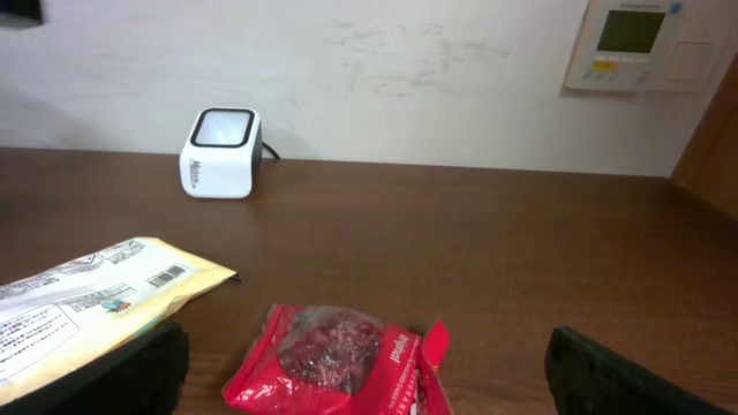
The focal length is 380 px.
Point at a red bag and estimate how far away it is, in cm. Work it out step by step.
Location: (331, 362)
Edge pixels: (246, 360), (424, 360)
Size in the image = 424 − 246 = 178 px
Actual size ≈ 11.9 cm
Distance = focal length × actual size / size in the image = 380 × 11.9 / 178 = 25.4 cm
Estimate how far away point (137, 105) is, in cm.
58.2
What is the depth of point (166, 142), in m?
0.613
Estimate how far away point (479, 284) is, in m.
0.376
